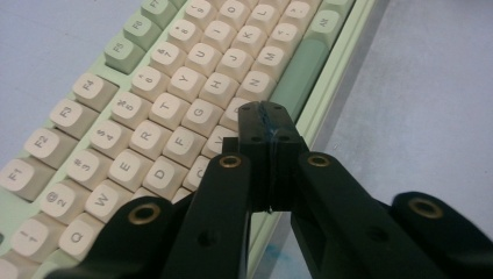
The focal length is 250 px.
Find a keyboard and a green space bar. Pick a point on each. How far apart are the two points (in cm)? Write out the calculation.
Keyboard: at (202, 56), depth ≈ 14.6 cm
Green space bar: at (301, 72), depth ≈ 13.7 cm
Gap across the image ≈ 5.7 cm
Depth gap = 14.6 − 13.7 = 0.9 cm
Distance = √(gap across the image² + depth gap²) = √(5.7² + 0.9²) = 5.8 cm
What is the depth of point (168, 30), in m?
0.159
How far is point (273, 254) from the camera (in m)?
0.131
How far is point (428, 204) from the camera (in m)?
0.062
